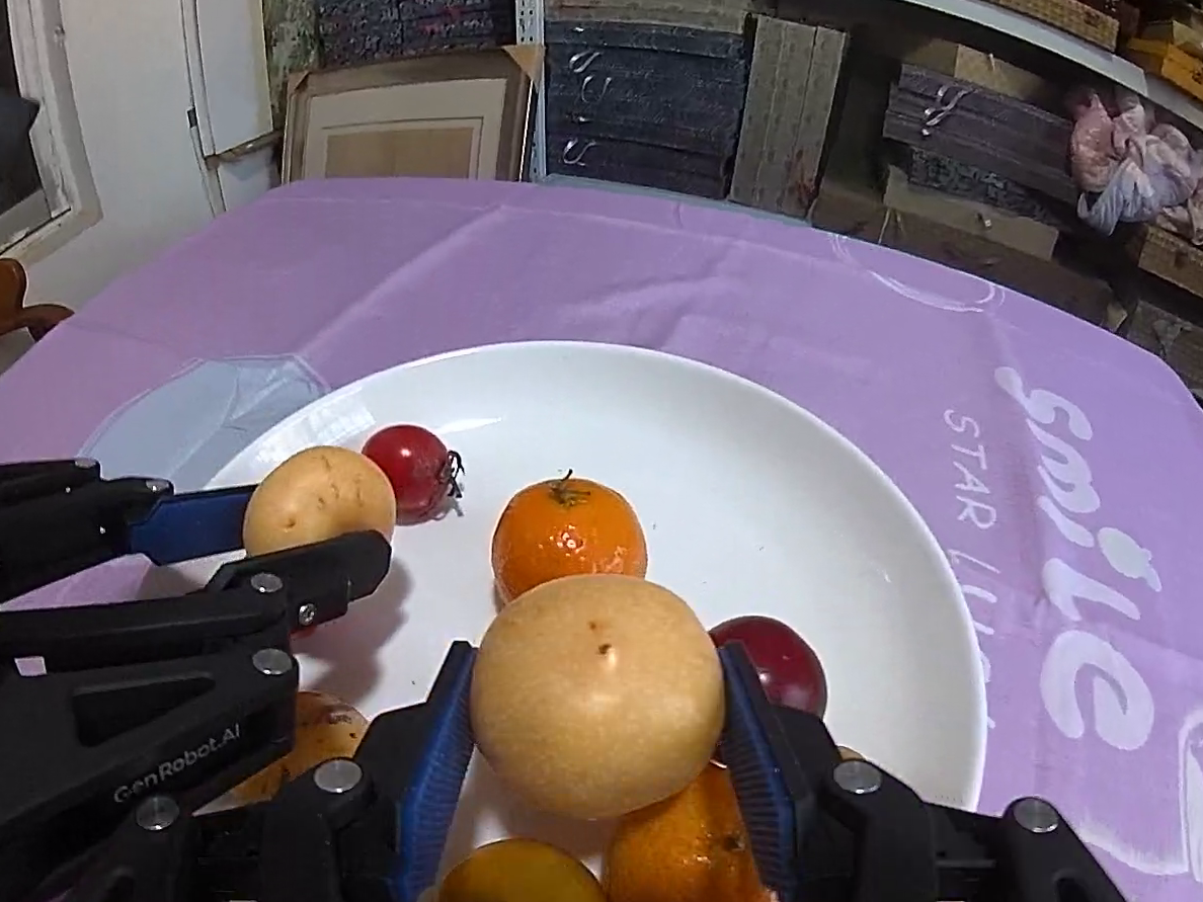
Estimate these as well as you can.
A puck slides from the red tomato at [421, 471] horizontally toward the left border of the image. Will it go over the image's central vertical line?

no

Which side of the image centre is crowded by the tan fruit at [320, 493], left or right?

left

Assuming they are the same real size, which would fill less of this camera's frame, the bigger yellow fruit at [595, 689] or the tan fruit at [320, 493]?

the tan fruit

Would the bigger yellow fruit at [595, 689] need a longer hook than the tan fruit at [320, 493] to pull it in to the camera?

no

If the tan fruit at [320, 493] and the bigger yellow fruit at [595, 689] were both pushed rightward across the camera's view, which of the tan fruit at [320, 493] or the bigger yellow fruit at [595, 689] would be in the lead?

the bigger yellow fruit

